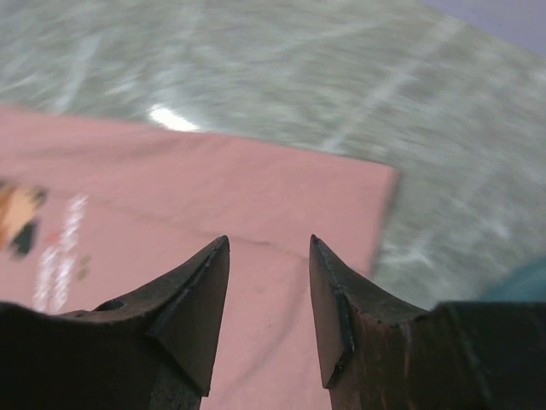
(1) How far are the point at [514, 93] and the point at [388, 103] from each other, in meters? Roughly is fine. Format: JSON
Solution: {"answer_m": 0.10}
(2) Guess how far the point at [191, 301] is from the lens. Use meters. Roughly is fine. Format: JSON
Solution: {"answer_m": 0.09}
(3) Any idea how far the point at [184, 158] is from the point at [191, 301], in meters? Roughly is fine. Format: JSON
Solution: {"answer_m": 0.26}
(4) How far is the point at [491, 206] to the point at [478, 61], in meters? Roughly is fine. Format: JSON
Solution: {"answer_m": 0.12}
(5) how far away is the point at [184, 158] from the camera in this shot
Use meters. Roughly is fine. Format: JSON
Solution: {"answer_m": 0.33}
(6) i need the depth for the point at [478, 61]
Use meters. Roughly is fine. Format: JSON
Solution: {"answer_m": 0.29}
